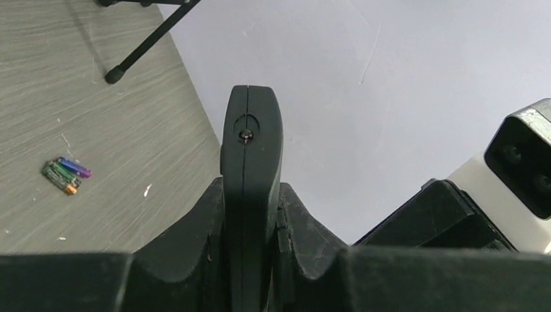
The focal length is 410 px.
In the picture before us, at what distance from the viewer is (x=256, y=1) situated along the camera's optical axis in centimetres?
76.2

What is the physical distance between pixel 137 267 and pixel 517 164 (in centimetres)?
19.9

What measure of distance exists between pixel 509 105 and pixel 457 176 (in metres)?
0.643

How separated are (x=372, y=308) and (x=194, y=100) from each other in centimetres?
80.1

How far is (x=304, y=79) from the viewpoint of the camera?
2.636ft

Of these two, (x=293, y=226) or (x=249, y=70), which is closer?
(x=293, y=226)

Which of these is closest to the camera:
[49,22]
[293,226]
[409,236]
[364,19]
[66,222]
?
[293,226]

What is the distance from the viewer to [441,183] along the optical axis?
0.207 m

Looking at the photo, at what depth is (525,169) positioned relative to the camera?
0.192 metres

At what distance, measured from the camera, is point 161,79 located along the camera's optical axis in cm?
70.9

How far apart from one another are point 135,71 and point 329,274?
66.0cm

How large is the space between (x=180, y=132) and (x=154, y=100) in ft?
0.255

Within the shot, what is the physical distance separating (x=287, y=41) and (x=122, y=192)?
0.428m

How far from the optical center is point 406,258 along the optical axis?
35 millimetres

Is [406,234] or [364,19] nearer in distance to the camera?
[406,234]

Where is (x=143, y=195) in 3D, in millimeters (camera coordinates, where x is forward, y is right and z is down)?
(575, -186, 55)

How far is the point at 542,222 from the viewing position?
19.6cm

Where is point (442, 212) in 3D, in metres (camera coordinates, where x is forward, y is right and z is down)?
(0.202, 0.080, 0.027)

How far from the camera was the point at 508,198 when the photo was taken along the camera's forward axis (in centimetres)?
20.3

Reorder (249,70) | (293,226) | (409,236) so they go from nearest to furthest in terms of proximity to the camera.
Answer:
(293,226) → (409,236) → (249,70)

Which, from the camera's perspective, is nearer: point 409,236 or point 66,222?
point 409,236

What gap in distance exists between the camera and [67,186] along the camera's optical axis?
1.462ft

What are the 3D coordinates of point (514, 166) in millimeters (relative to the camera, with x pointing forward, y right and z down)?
(197, 112, 5)
